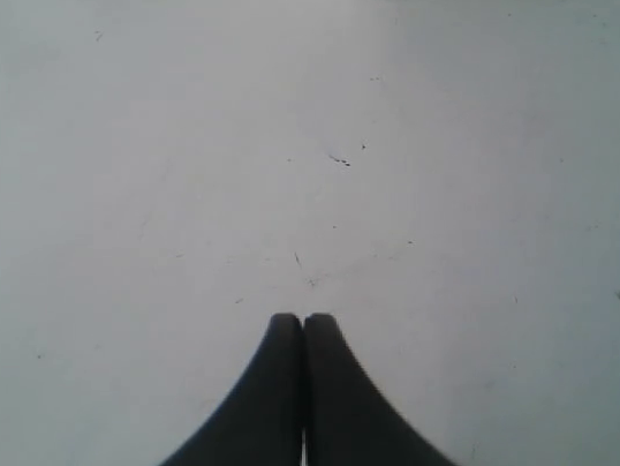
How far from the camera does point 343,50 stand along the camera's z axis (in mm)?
380

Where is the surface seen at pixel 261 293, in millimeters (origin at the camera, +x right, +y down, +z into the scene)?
(-22, 28, 260)

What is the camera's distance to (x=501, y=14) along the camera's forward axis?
1.246ft

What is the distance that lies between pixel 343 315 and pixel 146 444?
9.3 cm

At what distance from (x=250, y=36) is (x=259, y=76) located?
0.174 ft

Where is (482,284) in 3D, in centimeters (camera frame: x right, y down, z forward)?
(7.4, 2.2, 24.8)

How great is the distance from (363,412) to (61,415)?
194 mm

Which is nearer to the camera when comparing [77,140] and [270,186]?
[270,186]

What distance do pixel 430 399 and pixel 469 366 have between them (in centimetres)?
2.1

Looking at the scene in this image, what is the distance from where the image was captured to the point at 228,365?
23.9cm

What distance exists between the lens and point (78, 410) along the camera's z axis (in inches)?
9.26

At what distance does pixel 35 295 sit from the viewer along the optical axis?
278 mm

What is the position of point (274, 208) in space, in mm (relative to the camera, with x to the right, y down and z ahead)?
(-18, -13, 294)

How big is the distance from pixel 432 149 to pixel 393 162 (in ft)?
0.074

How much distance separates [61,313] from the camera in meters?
0.268

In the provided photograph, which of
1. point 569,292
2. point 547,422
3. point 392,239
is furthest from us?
point 392,239

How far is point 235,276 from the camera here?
268 mm

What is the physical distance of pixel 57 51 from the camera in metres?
0.432

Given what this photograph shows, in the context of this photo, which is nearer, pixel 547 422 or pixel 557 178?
pixel 547 422

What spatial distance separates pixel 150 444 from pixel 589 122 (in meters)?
0.264

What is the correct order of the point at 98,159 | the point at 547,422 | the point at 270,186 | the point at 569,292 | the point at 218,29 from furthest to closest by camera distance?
1. the point at 218,29
2. the point at 98,159
3. the point at 270,186
4. the point at 569,292
5. the point at 547,422

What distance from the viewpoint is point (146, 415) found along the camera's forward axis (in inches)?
9.03

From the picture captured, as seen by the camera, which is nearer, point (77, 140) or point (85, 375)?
point (85, 375)
